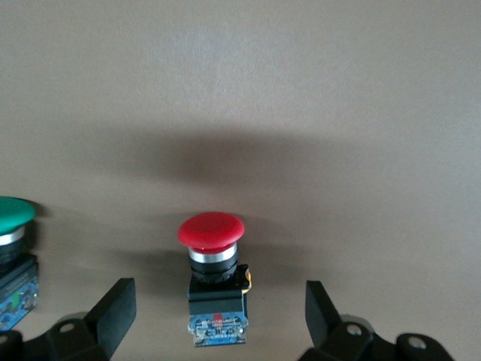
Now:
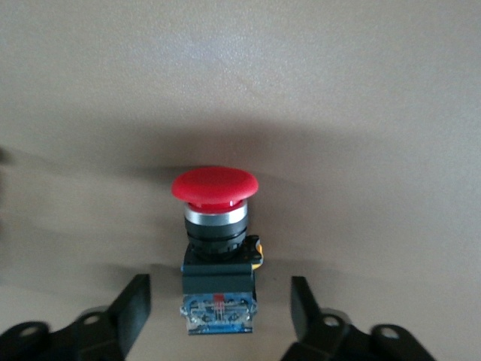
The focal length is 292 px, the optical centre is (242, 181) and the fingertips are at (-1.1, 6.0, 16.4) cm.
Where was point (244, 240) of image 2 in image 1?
[236, 270]
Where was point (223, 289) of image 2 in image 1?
[221, 310]
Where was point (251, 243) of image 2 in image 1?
[241, 271]
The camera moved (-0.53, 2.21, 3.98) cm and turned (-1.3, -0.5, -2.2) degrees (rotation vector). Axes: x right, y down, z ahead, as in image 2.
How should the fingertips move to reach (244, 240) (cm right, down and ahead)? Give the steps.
Match in image 1: (236, 270)
Lens distortion: small
With the camera's turn undone = (236, 270) rotated by (1.3, 0.5, 2.2) degrees = (235, 263)
Parallax in y = 263 - 240 = 23 px
Pixels from centre = 263 - 181 = 82 px
Depth = (focal length · move down - pixels from centre · move ahead) / parallax = (292 · 2.21 - 82 · 3.98) / 23 = (645.32 - 326.36) / 23 = 318.96 / 23 = 13.9 cm
Right of the camera = (x - centre x) · depth / focal length = (244 - 242) · 13.9 / 292 = 0.1 cm
Down from the camera = (y - centre y) · depth / focal length = (240 - 181) · 13.9 / 292 = 2.8 cm
Offset = (right, down, depth) - fingertips = (0.1, 2.8, 13.9) - (-1.1, 6.0, 16.4) = (1.2, -3.2, -2.5) cm
Between the fingers? no
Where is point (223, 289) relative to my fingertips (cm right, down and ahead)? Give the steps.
Match in image 1: (221, 310)
Lens distortion: small
With the camera's turn undone = (221, 310) rotated by (1.3, 0.5, 2.2) degrees = (219, 301)
Parallax in y = 301 - 289 = 12 px
Pixels from centre = 301 - 181 = 120 px
Depth = (focal length · move down - pixels from centre · move ahead) / parallax = (292 · 2.21 - 120 · 3.98) / 12 = (645.32 - 477.6) / 12 = 167.72 / 12 = 14.0 cm
Right of the camera = (x - centre x) · depth / focal length = (223 - 242) · 14.0 / 292 = -0.9 cm
Down from the camera = (y - centre y) · depth / focal length = (289 - 181) · 14.0 / 292 = 5.2 cm
Offset = (right, down, depth) - fingertips = (-0.9, 5.2, 14.0) - (-1.1, 6.0, 16.4) = (0.2, -0.8, -2.4) cm
Between the fingers? maybe
